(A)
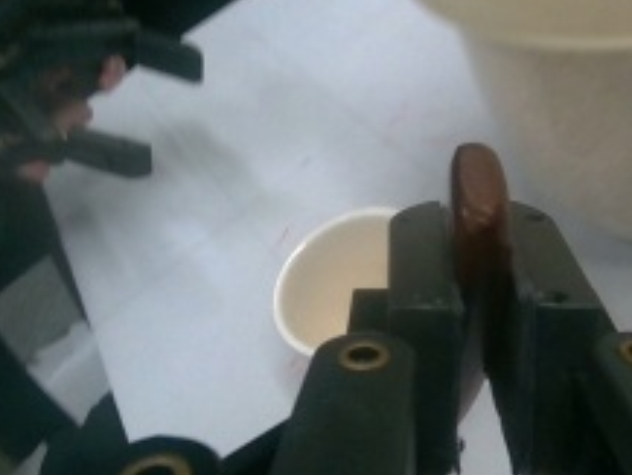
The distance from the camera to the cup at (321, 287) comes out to 25.3 cm.
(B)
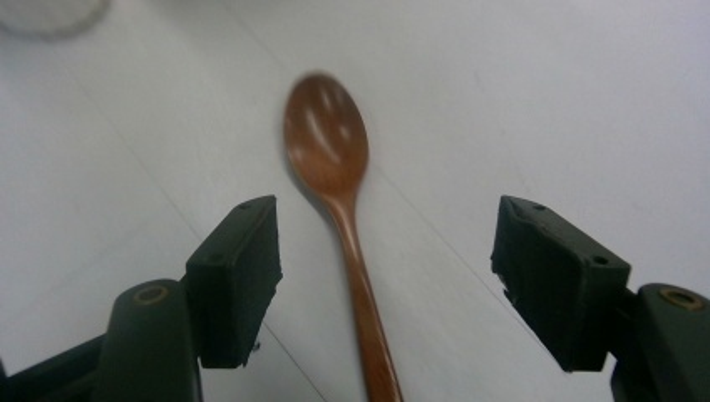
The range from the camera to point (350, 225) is 18.0 cm.
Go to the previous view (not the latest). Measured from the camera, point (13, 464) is 45.8 cm away.
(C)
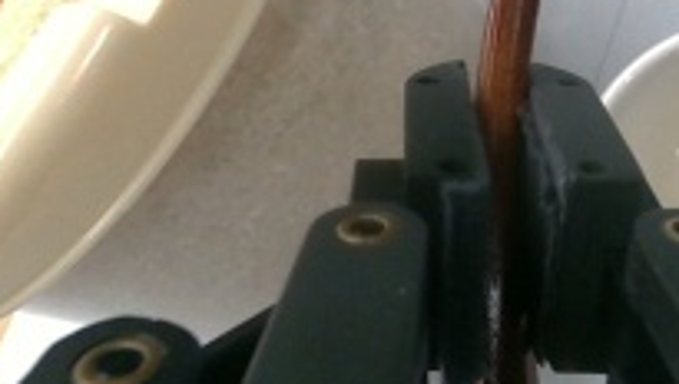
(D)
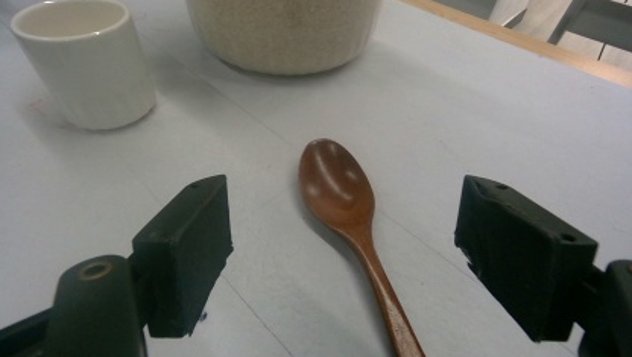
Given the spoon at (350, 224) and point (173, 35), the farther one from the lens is point (173, 35).
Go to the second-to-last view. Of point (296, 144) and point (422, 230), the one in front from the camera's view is point (422, 230).
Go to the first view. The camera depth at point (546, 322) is 7.4 cm.
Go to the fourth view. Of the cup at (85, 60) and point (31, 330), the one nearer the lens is point (31, 330).
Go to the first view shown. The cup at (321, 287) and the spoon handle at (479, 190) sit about 16.5 cm from each other.
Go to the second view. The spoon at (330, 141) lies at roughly 18.0 cm from the camera.
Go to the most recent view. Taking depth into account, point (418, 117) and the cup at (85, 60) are 23.0 cm apart.
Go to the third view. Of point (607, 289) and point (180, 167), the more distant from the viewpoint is point (180, 167).
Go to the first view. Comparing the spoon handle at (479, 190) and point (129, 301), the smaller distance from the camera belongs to the spoon handle at (479, 190).
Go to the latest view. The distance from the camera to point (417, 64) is 32.3 cm.
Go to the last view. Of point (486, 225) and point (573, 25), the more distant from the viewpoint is point (573, 25).
